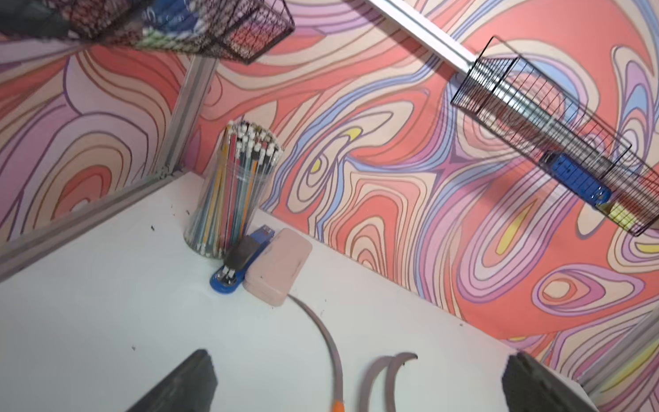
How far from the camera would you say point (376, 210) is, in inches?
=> Approximately 26.5 inches.
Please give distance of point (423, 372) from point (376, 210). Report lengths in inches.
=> Approximately 12.3 inches.
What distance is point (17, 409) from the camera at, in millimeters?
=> Approximately 251 millimeters.
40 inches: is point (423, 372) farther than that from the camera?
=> No.
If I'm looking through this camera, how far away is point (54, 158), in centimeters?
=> Approximately 38.0 centimeters.
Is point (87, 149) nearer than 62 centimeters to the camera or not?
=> Yes.
